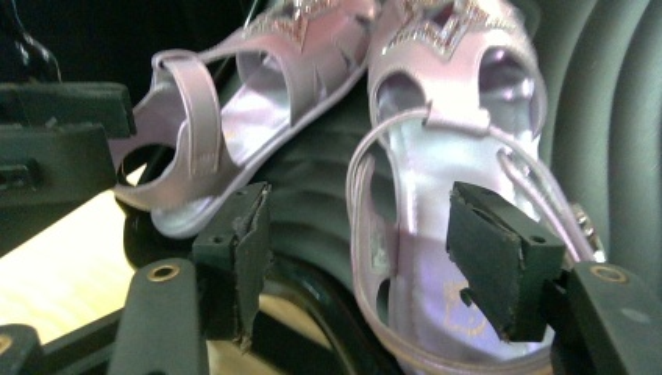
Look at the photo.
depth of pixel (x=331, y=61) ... 17.2 centimetres
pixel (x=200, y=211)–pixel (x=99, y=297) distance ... 20.4 centimetres
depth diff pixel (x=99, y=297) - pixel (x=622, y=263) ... 19.0 centimetres
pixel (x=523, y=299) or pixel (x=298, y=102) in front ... Pixel (x=523, y=299)
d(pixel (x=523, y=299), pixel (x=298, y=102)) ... 13.7 centimetres
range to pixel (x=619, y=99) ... 13.7 centimetres
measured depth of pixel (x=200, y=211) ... 18.3 centimetres
